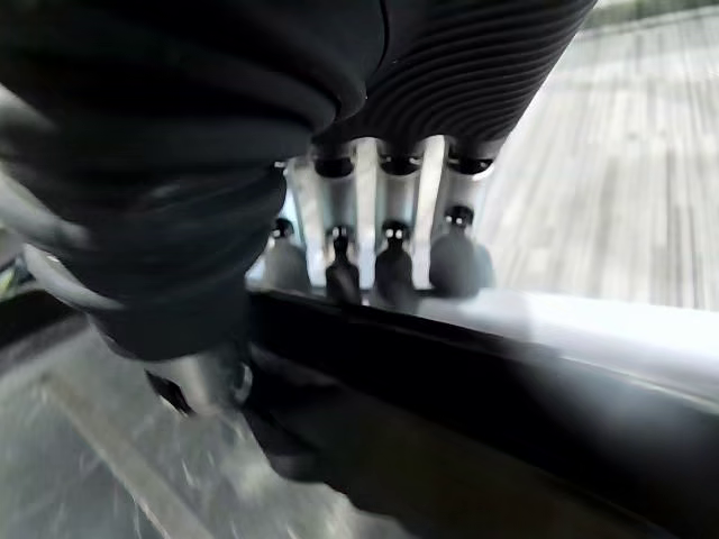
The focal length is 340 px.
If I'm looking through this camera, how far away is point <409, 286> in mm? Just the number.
121
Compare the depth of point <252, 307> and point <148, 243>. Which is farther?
point <252, 307>
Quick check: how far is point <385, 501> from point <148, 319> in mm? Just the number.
89
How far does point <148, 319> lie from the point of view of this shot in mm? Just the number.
77
